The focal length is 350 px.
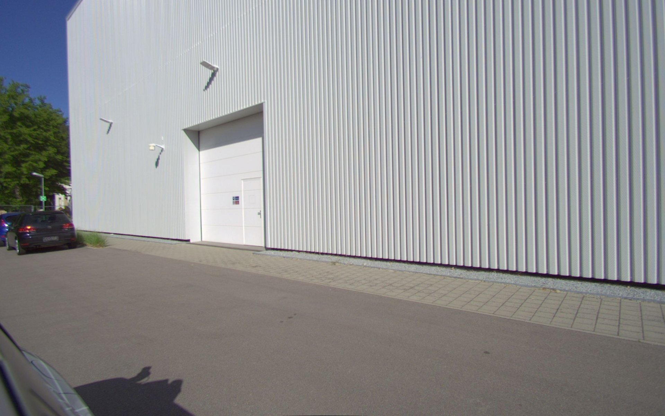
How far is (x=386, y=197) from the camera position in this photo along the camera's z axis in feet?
24.8

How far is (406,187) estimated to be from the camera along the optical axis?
285 inches

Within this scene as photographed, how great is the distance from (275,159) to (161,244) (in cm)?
690

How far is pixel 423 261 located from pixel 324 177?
3205mm

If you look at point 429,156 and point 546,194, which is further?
point 429,156

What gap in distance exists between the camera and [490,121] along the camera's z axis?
616cm

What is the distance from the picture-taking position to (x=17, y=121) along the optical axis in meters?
34.7

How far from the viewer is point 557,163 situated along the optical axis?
217 inches

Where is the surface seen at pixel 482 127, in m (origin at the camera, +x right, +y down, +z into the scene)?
(2.80, -1.39, 6.23)

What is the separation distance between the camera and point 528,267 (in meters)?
5.73

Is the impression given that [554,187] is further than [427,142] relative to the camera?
No

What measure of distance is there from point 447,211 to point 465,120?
1.69 m

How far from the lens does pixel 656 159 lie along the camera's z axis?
4740 mm

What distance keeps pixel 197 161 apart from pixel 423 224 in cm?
1024

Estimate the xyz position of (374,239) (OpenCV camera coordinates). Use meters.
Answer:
(1.06, 0.70, 7.75)

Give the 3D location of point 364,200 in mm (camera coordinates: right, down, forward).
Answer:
(848, -144, 7932)

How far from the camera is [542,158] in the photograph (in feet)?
18.4

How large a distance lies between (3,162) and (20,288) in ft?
118

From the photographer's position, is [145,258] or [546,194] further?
[145,258]

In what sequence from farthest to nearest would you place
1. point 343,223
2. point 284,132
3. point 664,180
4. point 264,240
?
point 264,240 → point 284,132 → point 343,223 → point 664,180

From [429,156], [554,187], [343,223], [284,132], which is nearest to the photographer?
[554,187]

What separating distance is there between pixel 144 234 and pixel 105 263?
694cm

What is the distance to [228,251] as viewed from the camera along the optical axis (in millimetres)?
11023
